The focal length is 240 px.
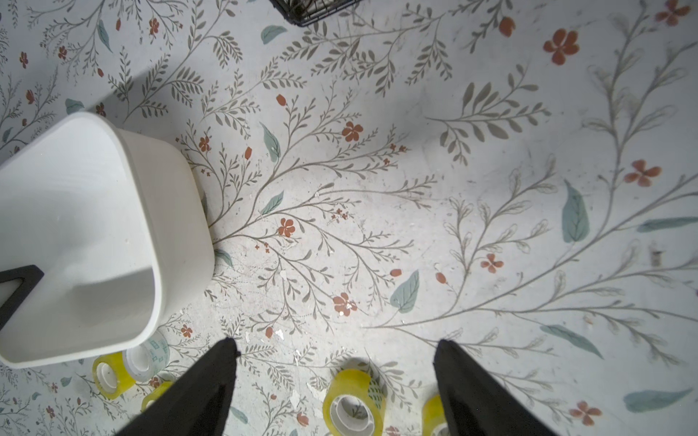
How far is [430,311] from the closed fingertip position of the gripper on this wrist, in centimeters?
10.9

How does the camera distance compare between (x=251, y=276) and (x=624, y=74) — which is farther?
(x=251, y=276)

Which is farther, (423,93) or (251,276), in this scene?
(251,276)

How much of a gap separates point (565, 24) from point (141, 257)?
1.264 feet

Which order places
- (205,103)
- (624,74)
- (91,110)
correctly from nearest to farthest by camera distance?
(624,74)
(205,103)
(91,110)

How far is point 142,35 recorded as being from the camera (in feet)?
0.76

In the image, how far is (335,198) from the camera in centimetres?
19.3

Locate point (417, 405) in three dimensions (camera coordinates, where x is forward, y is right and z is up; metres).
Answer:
(0.191, 0.062, -0.140)

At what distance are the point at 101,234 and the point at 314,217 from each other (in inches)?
10.05

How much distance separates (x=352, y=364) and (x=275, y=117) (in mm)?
202

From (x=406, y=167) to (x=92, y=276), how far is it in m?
0.36

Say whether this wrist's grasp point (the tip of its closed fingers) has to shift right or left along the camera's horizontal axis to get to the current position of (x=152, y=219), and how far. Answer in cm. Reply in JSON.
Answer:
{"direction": "left", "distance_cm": 12.6}

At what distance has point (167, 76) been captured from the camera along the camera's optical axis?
228mm

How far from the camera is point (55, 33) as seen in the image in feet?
0.87

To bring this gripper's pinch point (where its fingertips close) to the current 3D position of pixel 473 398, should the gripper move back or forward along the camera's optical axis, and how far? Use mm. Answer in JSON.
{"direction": "back", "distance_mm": 24}

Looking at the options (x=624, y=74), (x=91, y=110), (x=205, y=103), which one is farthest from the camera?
(x=91, y=110)

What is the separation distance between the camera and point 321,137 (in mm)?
191

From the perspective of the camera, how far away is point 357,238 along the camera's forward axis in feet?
0.63

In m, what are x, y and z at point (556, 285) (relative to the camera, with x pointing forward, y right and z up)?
(0.155, 0.138, -0.043)

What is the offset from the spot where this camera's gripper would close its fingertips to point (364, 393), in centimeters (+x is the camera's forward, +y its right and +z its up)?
(9.1, 1.9, -7.7)

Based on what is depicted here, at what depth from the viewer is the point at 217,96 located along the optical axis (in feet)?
0.70

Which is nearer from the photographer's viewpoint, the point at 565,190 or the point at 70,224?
the point at 565,190

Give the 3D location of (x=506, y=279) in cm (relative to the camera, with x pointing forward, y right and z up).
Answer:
(16.3, 11.2, -4.1)

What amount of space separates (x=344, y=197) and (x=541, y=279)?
140mm

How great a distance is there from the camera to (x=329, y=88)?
0.605ft

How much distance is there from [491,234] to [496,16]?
125 millimetres

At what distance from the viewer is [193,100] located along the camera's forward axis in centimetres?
22.2
